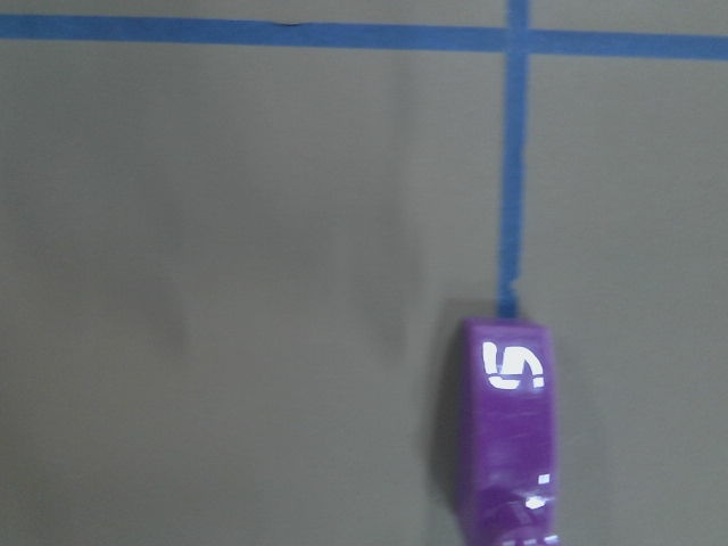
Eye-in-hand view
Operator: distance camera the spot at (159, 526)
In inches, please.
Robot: 9.7
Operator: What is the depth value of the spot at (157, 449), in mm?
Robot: 242
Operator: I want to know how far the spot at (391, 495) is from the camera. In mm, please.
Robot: 244
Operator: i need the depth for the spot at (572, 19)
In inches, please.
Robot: 8.8
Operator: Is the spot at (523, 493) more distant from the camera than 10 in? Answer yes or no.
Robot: No.
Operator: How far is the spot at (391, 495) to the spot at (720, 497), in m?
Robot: 0.153
